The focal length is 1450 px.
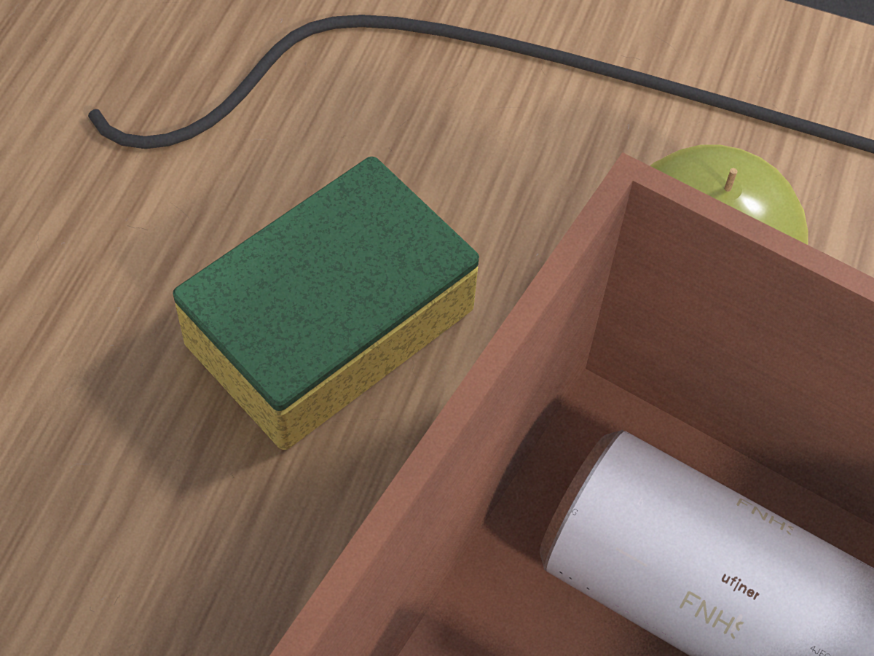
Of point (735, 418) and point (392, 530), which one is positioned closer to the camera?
point (392, 530)

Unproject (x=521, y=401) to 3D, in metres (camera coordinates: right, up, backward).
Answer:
(0.026, -0.023, -0.452)

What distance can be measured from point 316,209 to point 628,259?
123mm

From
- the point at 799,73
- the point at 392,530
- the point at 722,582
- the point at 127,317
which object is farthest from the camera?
the point at 799,73

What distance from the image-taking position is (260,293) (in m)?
0.509

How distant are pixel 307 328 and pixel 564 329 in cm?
9.6

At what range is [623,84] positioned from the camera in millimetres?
611

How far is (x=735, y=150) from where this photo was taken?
521 mm

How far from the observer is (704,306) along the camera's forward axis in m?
0.466

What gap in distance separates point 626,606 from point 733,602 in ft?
0.116

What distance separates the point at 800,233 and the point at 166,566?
0.818 feet

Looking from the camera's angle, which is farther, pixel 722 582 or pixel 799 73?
pixel 799 73

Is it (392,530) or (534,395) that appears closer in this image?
(392,530)

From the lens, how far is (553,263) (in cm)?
42.1

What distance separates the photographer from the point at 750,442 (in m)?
0.513

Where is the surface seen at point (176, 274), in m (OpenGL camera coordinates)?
(-0.100, 0.020, -0.556)

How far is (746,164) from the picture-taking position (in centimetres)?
51.3

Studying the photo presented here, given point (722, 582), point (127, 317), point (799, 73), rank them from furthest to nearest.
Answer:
point (799, 73) > point (127, 317) > point (722, 582)

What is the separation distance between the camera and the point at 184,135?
1.916 feet

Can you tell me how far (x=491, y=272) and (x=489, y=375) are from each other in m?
0.164

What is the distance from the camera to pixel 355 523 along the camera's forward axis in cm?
50.7

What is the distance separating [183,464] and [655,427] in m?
0.170

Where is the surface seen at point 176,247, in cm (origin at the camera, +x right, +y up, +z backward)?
(-10.1, 3.1, -56.2)
